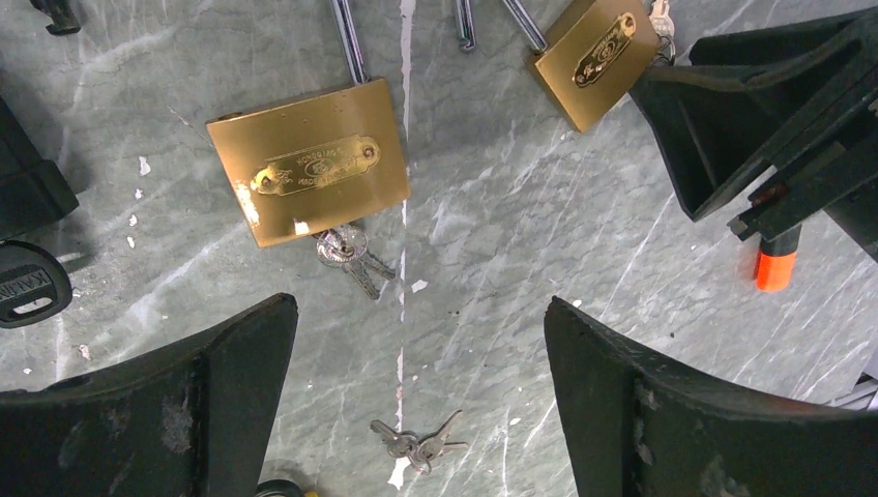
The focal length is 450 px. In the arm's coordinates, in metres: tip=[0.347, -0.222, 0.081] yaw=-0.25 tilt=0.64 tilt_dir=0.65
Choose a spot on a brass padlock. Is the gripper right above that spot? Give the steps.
Brass padlock: pixel (312, 157)
Going straight down, the gripper lands at: (367, 240)
Offset right in the picture ≈ -0.023 m
Offset up in the picture ≈ 0.042 m
Picture right, in the arm's axes = (cos(yaw), sin(yaw)) = (cos(-0.25), sin(-0.25)) = (0.969, -0.247)
Picture up, in the arm's axes = (-sin(yaw), cos(yaw)) = (0.247, 0.969)
Move = offset right × picture right + offset up × picture up = -0.023 × (0.969, -0.247) + 0.042 × (0.247, 0.969) = (-0.012, 0.046) m
Target = tip + move = (0.347, -0.222) + (-0.012, 0.046) = (0.335, -0.176) m
Distance to move = √((-0.012)² + 0.046²) = 0.048 m
Lined up (within 0.02 m)? 0.048 ≥ 0.02, so no
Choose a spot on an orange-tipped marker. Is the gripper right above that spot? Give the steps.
Orange-tipped marker: pixel (782, 251)
Going straight down, the gripper lands at: (367, 240)
Offset right in the picture ≈ 0.306 m
Offset up in the picture ≈ -0.050 m
Picture right, in the arm's axes = (cos(yaw), sin(yaw)) = (cos(-0.25), sin(-0.25)) = (0.969, -0.247)
Picture up, in the arm's axes = (-sin(yaw), cos(yaw)) = (0.247, 0.969)
Move = offset right × picture right + offset up × picture up = 0.306 × (0.969, -0.247) + (-0.050) × (0.247, 0.969) = (0.284, -0.124) m
Target = tip + move = (0.347, -0.222) + (0.284, -0.124) = (0.631, -0.346) m
Distance to move = √(0.284² + (-0.124)²) = 0.310 m
Lined up (within 0.02 m)? 0.310 ≥ 0.02, so no
